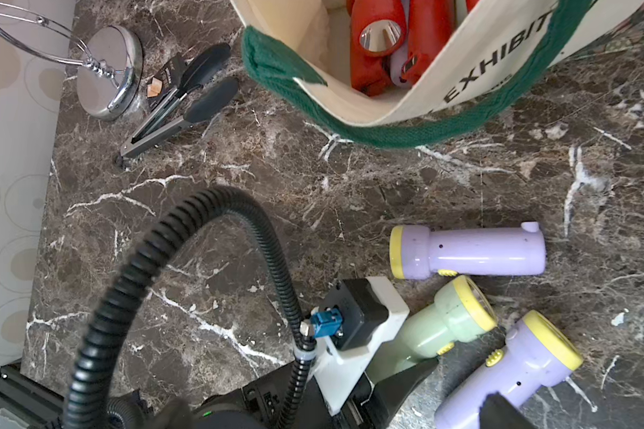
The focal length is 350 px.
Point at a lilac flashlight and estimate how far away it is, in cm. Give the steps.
Location: (475, 251)
Edge pixels: (389, 253), (544, 248)
Apparent size = sqrt((544 - 389)^2 + (253 - 248)^2) = 155 px
Physical size ≈ 11.9 cm
Distance = focal length * physical size / apparent size = 350 * 11.9 / 155 = 26.9 cm
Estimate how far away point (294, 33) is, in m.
0.31
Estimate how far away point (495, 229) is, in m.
0.29
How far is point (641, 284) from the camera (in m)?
0.27
